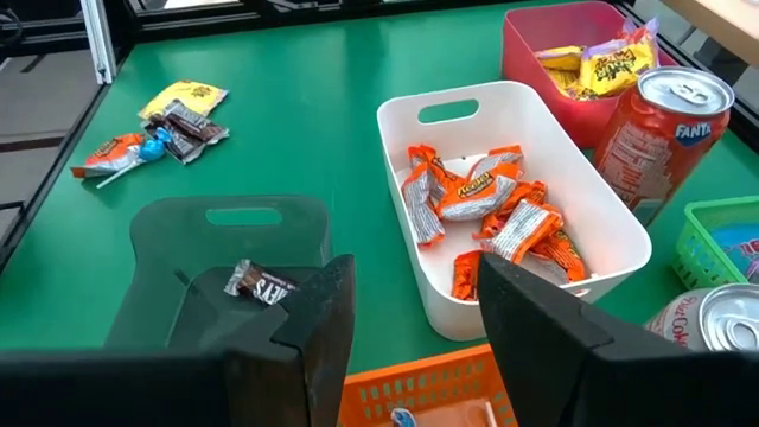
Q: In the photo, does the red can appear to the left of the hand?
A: No
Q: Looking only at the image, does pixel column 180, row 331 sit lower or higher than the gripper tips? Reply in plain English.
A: In the image, pixel column 180, row 331 appears lower than the gripper tips.
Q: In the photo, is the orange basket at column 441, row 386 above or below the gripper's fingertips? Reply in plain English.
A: The orange basket at column 441, row 386 appears below the gripper's fingertips in the photo.
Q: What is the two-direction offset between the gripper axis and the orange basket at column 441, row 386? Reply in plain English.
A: To center the orange basket at column 441, row 386 on the tool axis, the gripper moves 0.027 metres to the right and 0.121 metres down.
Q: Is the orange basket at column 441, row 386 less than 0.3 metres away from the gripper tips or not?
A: Yes
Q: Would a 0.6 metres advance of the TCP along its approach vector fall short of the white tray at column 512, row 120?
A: No
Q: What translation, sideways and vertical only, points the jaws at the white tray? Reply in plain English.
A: 0.112 metres to the right and 0.011 metres up, roughly.
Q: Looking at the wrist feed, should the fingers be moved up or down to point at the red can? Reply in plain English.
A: That's a move up.
